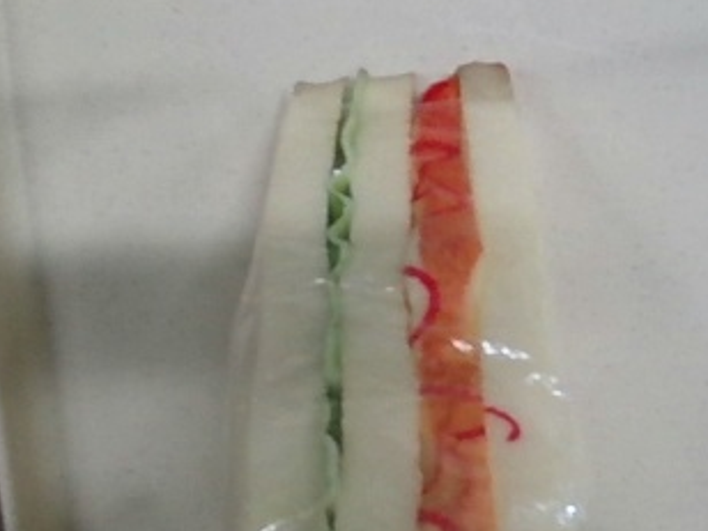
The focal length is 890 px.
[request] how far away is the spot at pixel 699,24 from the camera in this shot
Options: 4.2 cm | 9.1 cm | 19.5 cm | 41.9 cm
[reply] 19.5 cm
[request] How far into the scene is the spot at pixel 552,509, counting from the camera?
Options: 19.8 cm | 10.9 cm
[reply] 19.8 cm
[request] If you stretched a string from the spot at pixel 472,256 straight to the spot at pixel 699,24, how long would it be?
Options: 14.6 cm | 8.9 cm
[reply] 8.9 cm
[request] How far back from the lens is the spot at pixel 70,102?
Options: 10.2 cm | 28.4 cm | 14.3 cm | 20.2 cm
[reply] 20.2 cm
